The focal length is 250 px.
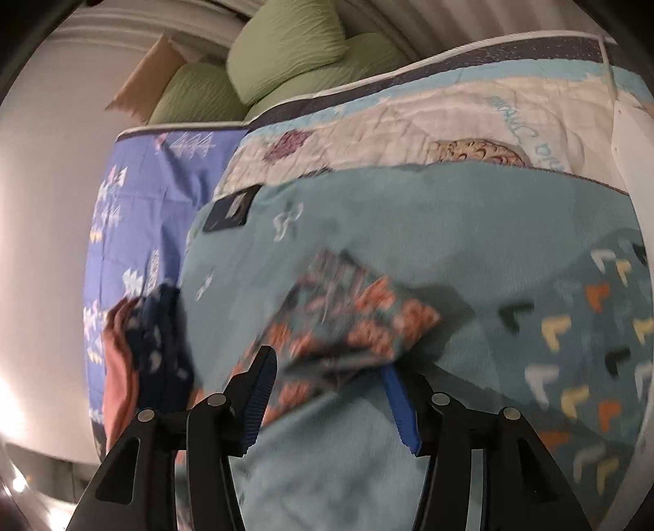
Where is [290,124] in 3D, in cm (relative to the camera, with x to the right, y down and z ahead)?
(-5.5, -23.9, 31.8)

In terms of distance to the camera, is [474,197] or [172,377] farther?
[172,377]

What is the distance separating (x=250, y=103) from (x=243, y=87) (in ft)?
0.229

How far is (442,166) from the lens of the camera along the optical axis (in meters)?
0.134

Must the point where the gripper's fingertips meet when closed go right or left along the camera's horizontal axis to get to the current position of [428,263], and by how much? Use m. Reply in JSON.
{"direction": "right", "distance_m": 0.049}

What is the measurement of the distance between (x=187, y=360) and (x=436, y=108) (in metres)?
0.353

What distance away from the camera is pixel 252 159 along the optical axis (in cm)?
35.0

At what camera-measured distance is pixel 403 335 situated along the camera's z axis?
99 mm

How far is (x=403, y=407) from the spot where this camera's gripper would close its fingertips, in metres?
0.059

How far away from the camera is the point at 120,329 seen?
0.739 feet

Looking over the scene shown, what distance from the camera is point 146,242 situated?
2.105ft

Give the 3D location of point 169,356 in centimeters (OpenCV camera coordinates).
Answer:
(-17.6, 8.0, 23.4)

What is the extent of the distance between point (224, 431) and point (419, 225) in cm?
13.0

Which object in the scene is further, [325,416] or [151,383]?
[151,383]

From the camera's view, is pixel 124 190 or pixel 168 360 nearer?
pixel 168 360

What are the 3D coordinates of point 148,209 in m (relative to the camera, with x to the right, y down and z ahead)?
(-0.572, -0.244, 0.637)

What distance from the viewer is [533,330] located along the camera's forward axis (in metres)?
0.075

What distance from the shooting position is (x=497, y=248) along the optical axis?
9.7 centimetres

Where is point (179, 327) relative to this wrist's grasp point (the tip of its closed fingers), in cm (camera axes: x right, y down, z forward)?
(-19.4, 1.9, 15.8)

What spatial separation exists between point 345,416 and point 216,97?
1.004 metres

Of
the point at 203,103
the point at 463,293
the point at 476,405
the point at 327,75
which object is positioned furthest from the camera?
the point at 203,103

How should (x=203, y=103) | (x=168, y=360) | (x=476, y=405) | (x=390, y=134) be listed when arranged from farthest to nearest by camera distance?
(x=203, y=103) → (x=168, y=360) → (x=390, y=134) → (x=476, y=405)

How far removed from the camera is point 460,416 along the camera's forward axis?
0.200 ft

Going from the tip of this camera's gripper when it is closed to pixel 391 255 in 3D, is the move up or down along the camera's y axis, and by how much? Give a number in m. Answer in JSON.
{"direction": "up", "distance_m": 0.053}

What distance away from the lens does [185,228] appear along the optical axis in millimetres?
591

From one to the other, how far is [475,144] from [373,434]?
0.603ft

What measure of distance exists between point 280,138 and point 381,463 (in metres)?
0.378
